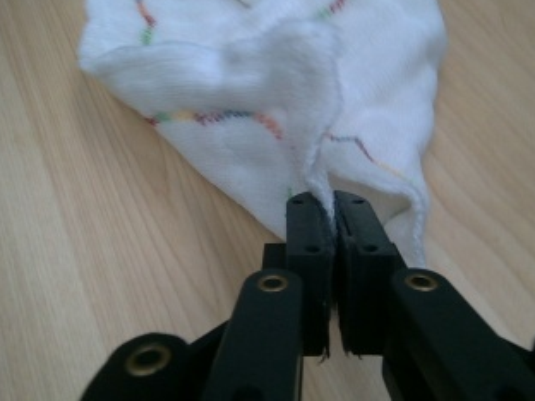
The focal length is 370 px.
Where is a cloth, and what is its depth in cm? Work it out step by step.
Location: (237, 71)
Edge pixels: (123, 100), (430, 129)
Size in the image = √((430 - 123)² + (129 - 100)²) = 308 px
True size ≈ 13.8 cm
Depth = focal length × true size / size in the image = 370 × 13.8 / 308 = 16.6 cm
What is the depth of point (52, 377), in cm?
12.2
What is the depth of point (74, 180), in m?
0.15
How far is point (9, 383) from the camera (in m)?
0.12
